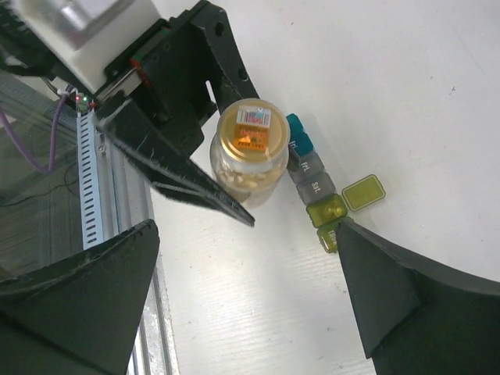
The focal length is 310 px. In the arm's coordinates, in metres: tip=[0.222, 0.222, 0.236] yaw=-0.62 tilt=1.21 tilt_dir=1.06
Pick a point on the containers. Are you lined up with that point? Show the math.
Containers: at (313, 176)
Where the gripper would land if lowered straight down: (304, 261)
Error right in the picture ≈ 0.019 m
Error up in the picture ≈ 0.092 m
Picture right, in the arm's axes = (cos(yaw), sin(yaw)) = (cos(-0.62), sin(-0.62)) = (0.814, -0.581)
Picture up, in the arm's axes = (-sin(yaw), cos(yaw)) = (0.581, 0.814)
Move = error right · picture right + error up · picture up = 0.019 · (0.814, -0.581) + 0.092 · (0.581, 0.814) = (0.069, 0.064) m
Goal = tip + move = (0.222, 0.222) + (0.069, 0.064) = (0.291, 0.286) m
Distance to move = √(0.069² + 0.064²) = 0.094 m
Lined up (within 0.02 m)? 0.094 ≥ 0.02, so no
